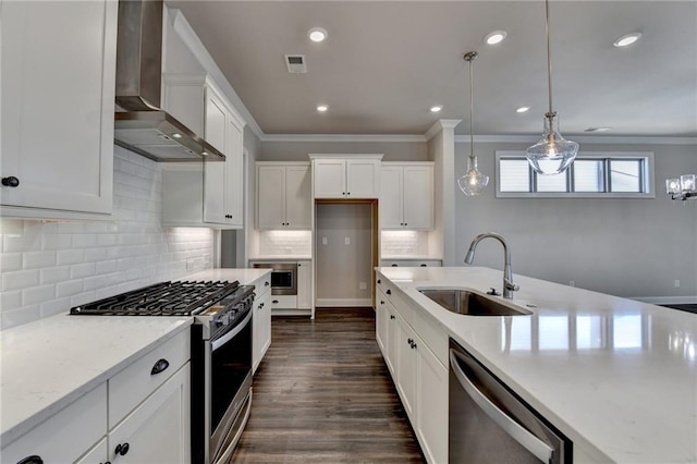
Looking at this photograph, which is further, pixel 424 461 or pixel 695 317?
pixel 424 461

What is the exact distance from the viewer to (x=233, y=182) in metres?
2.76

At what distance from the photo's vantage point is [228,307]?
5.14 ft

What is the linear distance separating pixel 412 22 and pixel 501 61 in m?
1.16

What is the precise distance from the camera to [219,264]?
331 centimetres

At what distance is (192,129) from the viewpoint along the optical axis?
2143 millimetres

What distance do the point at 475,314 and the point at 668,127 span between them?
18.3ft

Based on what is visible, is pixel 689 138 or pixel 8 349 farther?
pixel 689 138

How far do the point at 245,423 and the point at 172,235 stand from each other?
4.89ft

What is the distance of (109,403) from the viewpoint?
87 centimetres

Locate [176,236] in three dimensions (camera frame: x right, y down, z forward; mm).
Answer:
(-1404, 40, 2406)

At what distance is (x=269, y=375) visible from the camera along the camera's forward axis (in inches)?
105

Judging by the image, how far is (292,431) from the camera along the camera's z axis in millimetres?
1954

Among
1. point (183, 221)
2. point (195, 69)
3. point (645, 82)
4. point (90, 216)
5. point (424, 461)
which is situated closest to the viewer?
point (90, 216)

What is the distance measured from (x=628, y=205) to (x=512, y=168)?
7.18 ft

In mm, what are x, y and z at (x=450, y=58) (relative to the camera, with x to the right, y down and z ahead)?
(976, -1666, 2818)

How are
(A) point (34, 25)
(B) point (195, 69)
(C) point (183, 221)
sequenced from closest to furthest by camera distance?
(A) point (34, 25)
(C) point (183, 221)
(B) point (195, 69)

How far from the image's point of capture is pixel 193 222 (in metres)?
2.19

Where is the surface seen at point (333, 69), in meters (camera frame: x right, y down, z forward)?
(-0.15, -1.64, 2.96)

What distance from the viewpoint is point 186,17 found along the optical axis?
7.29 feet

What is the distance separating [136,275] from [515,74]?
391 centimetres

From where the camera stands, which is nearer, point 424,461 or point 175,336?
point 175,336

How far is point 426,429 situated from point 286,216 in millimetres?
3755
